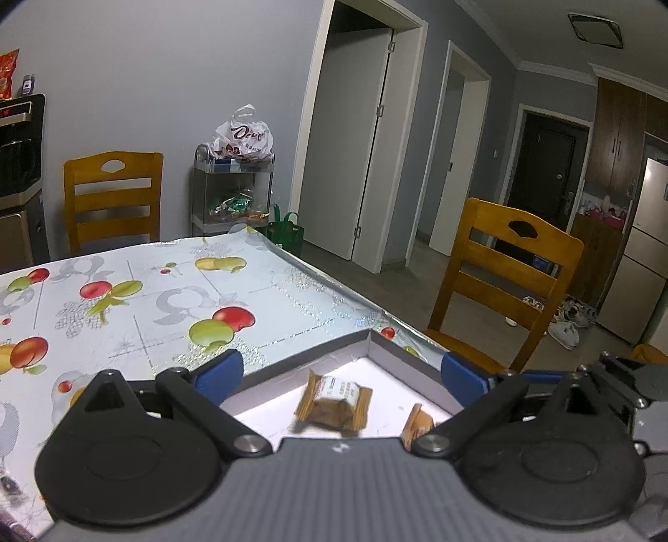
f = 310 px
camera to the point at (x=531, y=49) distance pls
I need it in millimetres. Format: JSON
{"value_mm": 2301}
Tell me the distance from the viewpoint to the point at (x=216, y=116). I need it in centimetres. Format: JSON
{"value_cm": 122.3}
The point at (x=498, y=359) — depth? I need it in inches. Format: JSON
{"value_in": 65.7}
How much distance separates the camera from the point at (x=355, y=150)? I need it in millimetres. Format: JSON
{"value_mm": 2378}
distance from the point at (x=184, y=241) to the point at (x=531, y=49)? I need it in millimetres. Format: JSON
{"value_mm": 3972}
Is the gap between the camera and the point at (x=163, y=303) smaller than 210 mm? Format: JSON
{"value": false}
